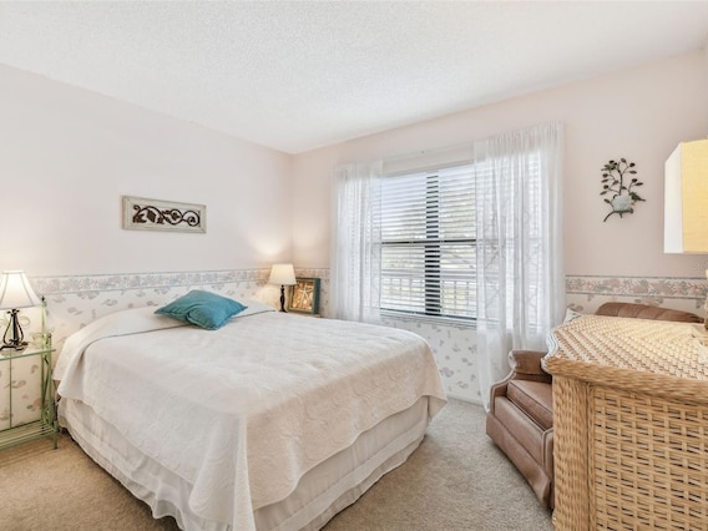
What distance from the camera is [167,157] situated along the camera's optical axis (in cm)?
327

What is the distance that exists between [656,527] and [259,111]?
3453 mm

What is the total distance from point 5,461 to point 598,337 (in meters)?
3.27

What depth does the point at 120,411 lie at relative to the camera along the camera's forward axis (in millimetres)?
1843

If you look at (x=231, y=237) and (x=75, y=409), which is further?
(x=231, y=237)

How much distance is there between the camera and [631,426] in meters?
0.80

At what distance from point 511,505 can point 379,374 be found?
927 millimetres

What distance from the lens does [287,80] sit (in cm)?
267

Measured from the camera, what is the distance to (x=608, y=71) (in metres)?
2.69

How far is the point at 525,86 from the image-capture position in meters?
2.87

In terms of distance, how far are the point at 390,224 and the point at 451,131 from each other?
1058mm

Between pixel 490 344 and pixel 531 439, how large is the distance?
1.12 metres

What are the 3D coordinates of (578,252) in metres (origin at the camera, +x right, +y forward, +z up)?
(1.69, 2.81, 0.10)

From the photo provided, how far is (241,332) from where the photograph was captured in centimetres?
265

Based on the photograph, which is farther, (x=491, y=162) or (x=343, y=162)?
(x=343, y=162)

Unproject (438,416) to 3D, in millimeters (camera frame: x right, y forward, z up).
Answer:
(675, 2958, -1228)

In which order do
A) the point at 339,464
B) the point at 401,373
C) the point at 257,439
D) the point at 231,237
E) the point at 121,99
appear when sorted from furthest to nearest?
the point at 231,237 → the point at 121,99 → the point at 401,373 → the point at 339,464 → the point at 257,439

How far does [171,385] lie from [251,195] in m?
2.78

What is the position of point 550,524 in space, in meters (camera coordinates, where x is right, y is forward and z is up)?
(0.93, 1.77, -1.24)

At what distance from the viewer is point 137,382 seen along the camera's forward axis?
1.80m

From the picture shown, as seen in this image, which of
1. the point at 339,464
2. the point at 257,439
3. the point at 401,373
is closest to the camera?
the point at 257,439

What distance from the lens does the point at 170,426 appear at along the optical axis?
1542mm
